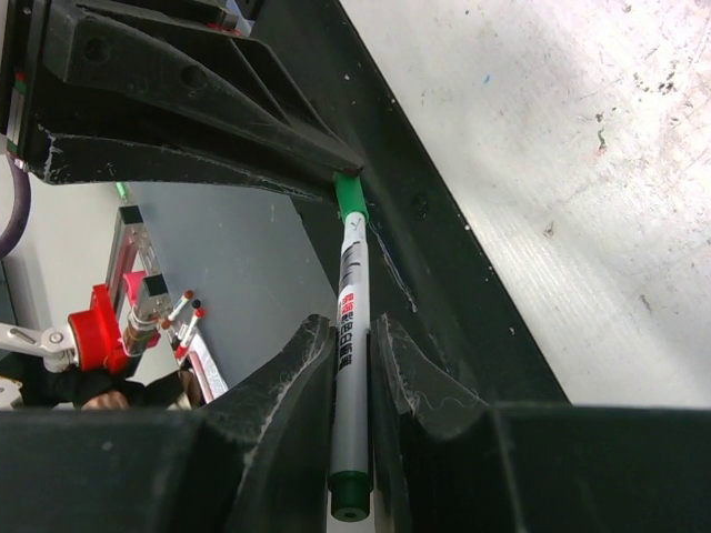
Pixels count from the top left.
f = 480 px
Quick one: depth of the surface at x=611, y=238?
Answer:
19.6 centimetres
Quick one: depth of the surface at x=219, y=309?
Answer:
54.8 centimetres
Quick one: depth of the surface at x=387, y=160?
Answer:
29.2 centimetres
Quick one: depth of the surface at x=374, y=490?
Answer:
10.5 centimetres
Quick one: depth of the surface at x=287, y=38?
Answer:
34.8 centimetres
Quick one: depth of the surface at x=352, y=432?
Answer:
10.5 centimetres
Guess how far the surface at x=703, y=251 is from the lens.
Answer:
17.1 centimetres
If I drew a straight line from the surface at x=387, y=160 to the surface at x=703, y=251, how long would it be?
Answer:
17.1 centimetres
